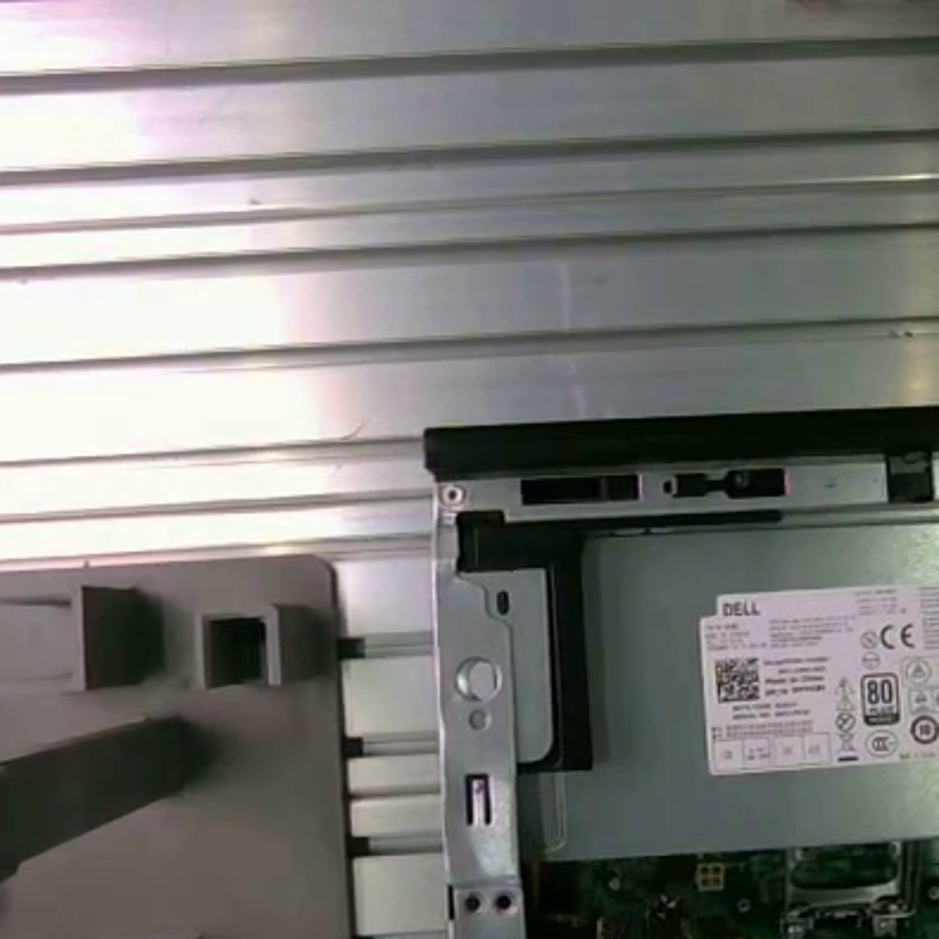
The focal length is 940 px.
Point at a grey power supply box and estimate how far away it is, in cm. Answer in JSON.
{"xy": [816, 716], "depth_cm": 22.3}
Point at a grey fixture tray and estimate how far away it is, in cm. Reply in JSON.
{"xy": [117, 645], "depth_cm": 35.4}
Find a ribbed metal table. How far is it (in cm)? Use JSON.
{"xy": [545, 215], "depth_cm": 38.7}
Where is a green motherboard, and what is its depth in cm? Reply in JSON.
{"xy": [745, 899], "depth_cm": 35.9}
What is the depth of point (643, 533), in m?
0.22
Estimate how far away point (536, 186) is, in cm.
38.7
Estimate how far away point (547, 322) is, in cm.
38.5
